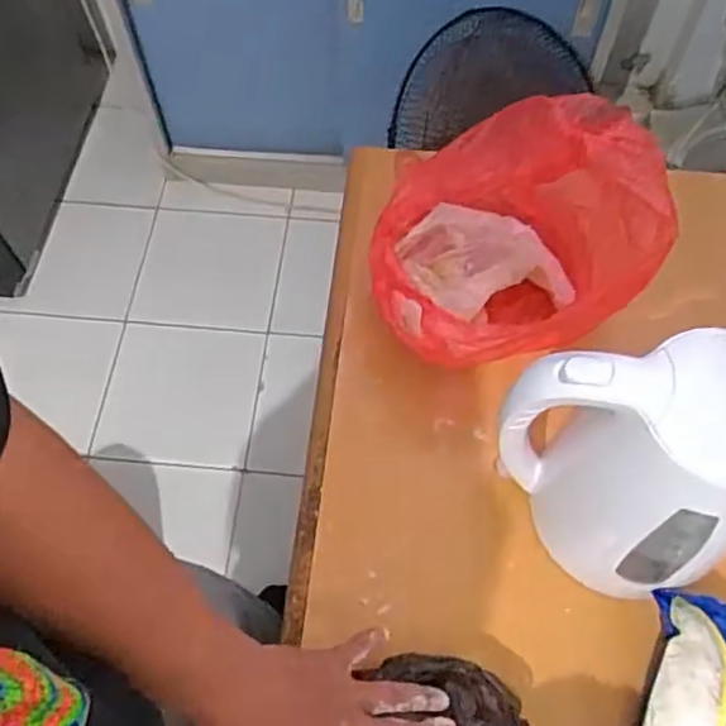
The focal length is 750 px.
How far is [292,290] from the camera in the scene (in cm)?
155.2

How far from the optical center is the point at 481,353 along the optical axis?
61.9cm

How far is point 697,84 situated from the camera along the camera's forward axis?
1.726 metres

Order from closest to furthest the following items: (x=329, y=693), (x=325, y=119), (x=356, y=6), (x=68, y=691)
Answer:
(x=68, y=691) < (x=329, y=693) < (x=356, y=6) < (x=325, y=119)

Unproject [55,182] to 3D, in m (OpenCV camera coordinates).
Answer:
(-0.670, -0.392, 1.623)

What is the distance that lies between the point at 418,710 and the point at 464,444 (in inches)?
8.95

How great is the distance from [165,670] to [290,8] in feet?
5.255

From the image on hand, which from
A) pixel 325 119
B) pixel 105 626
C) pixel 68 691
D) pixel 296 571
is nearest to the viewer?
pixel 68 691

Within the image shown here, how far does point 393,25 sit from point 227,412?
0.922 m

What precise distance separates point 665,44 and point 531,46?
0.613 metres

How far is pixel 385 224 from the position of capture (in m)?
0.658

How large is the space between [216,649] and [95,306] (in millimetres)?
1237

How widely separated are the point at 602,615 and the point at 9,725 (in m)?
0.444

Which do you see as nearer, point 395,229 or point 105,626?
point 105,626

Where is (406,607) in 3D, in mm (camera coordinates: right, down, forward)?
(35, 194, 591)

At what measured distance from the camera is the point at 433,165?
2.127 ft

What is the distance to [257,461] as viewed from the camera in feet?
4.566

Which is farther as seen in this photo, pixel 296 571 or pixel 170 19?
pixel 170 19

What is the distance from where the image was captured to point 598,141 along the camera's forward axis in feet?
1.778

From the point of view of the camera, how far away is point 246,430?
1.427m

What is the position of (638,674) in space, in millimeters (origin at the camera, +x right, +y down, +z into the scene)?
(206, 234, 560)

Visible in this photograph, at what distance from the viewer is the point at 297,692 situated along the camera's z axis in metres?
0.464

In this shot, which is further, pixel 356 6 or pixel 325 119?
pixel 325 119
